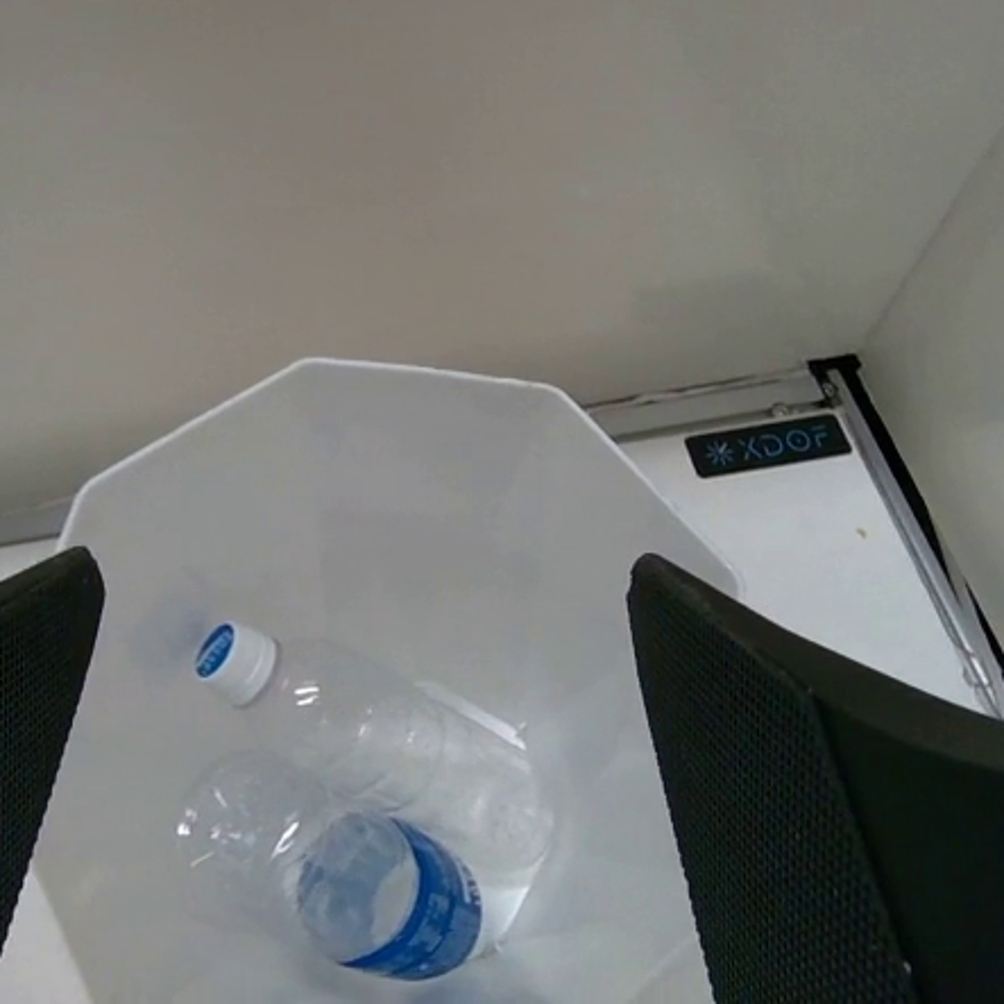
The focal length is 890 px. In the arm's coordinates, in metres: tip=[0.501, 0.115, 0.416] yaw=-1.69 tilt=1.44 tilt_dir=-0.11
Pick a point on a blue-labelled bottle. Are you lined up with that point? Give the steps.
Blue-labelled bottle: at (381, 896)
Spot straight below the gripper: (433, 855)
Gap right in the picture ≈ -0.022 m
Gap up in the picture ≈ -0.019 m
Picture right, in the arm's axes = (cos(yaw), sin(yaw)) = (cos(-1.69), sin(-1.69)) = (-0.119, -0.993)
Picture up, in the arm's axes = (-sin(yaw), cos(yaw)) = (0.993, -0.119)
Move = gap right · picture right + gap up · picture up = -0.022 · (-0.119, -0.993) + (-0.019) · (0.993, -0.119) = (-0.016, 0.024) m
Goal = tip + move = (0.501, 0.115) + (-0.016, 0.024) = (0.485, 0.139) m
Length of the move = √((-0.016)² + 0.024²) = 0.029 m
Lined up (within 0.02 m)? 0.029 ≥ 0.02, so no
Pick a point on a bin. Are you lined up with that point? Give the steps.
Bin: at (354, 449)
Spot straight below the gripper: (433, 855)
Gap right in the picture ≈ -0.022 m
Gap up in the picture ≈ 0.120 m
Picture right, in the arm's axes = (cos(yaw), sin(yaw)) = (cos(-1.69), sin(-1.69)) = (-0.119, -0.993)
Picture up, in the arm's axes = (-sin(yaw), cos(yaw)) = (0.993, -0.119)
Move = gap right · picture right + gap up · picture up = -0.022 · (-0.119, -0.993) + 0.120 · (0.993, -0.119) = (0.122, 0.008) m
Goal = tip + move = (0.501, 0.115) + (0.122, 0.008) = (0.623, 0.123) m
Length of the move = √(0.122² + 0.008²) = 0.122 m
Lined up (within 0.02 m)? 0.122 ≥ 0.02, so no
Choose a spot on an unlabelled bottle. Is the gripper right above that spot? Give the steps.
Unlabelled bottle: at (354, 715)
Spot straight below the gripper: (433, 855)
Gap right in the picture ≈ -0.032 m
Gap up in the picture ≈ 0.052 m
Picture right, in the arm's axes = (cos(yaw), sin(yaw)) = (cos(-1.69), sin(-1.69)) = (-0.119, -0.993)
Picture up, in the arm's axes = (-sin(yaw), cos(yaw)) = (0.993, -0.119)
Move = gap right · picture right + gap up · picture up = -0.032 · (-0.119, -0.993) + 0.052 · (0.993, -0.119) = (0.055, 0.026) m
Goal = tip + move = (0.501, 0.115) + (0.055, 0.026) = (0.556, 0.141) m
Length of the move = √(0.055² + 0.026²) = 0.061 m
Lined up (within 0.02 m)? 0.061 ≥ 0.02, so no
